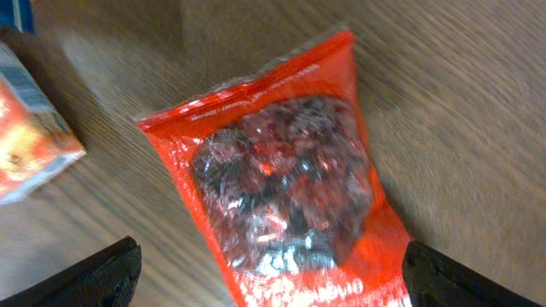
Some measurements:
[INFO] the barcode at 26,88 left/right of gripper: left
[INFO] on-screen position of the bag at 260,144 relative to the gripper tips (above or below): above
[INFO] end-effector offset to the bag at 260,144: 0.005 m left / 0.023 m up / 0.043 m forward
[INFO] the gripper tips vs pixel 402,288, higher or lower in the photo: higher
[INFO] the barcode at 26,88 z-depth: 0.144 m
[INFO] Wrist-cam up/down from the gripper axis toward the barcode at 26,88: up
